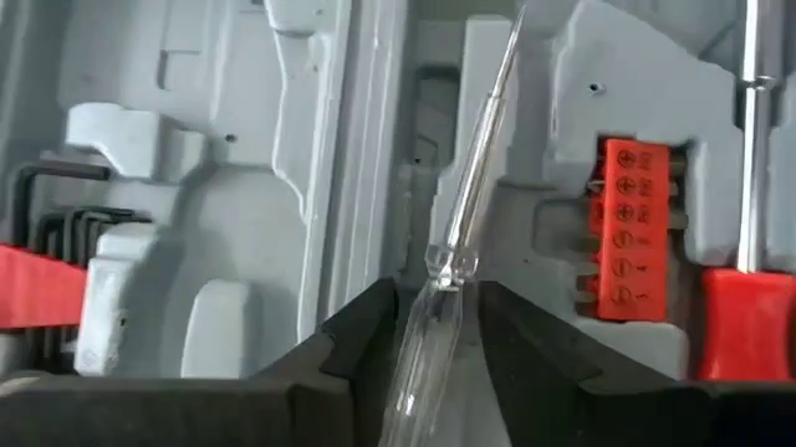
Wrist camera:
**Question:** How far does the hand need to go straight ahead to be even with the open grey-blue tool case at [213, 186]?
**Answer:** 25mm.

**Question:** What's the hand-relative offset to the red bit holder at [628, 236]?
**Answer:** Right by 47mm, up by 19mm, back by 3mm.

**Question:** I need to know whether the red-handled screwdriver at [746, 316] is less than 30mm from the hand's fingertips.
**Answer:** No.

**Question:** Does the ray from the fingers go within 40mm of the open grey-blue tool case at [213, 186]?
**Answer:** No.

